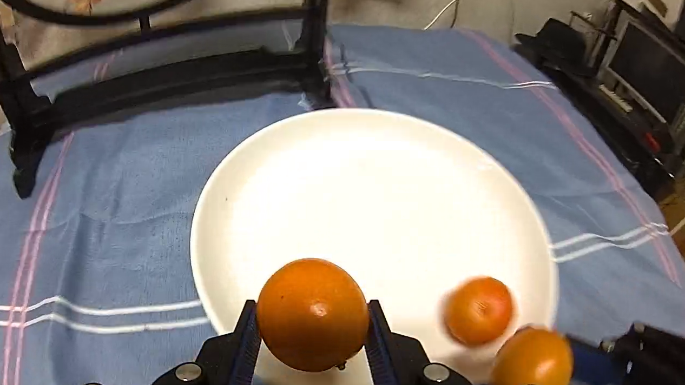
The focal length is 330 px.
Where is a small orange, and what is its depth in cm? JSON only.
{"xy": [313, 311], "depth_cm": 9.8}
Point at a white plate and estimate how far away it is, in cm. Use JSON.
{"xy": [388, 196], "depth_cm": 26.1}
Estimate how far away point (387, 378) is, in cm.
8.0
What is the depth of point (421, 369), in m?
0.077
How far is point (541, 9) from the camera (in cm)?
86.6
